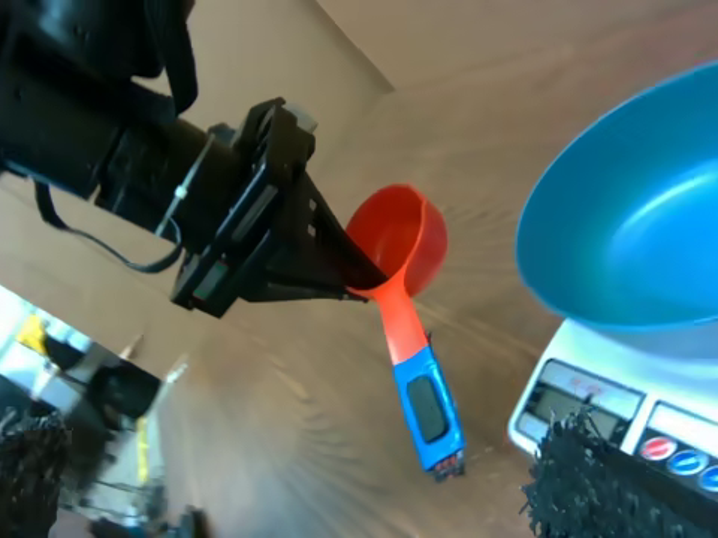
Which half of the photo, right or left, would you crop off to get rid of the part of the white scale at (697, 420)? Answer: right
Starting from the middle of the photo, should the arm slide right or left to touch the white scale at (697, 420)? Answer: right
